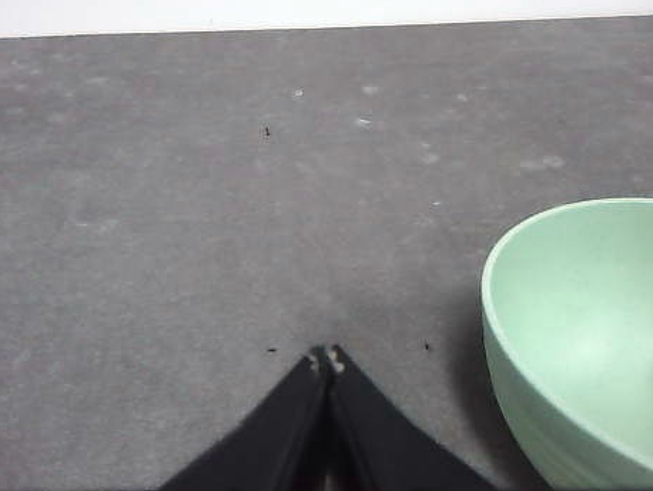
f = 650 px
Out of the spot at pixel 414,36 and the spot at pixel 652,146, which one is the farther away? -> The spot at pixel 414,36
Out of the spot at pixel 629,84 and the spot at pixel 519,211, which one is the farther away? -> The spot at pixel 629,84
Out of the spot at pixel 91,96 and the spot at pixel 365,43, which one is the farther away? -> The spot at pixel 365,43
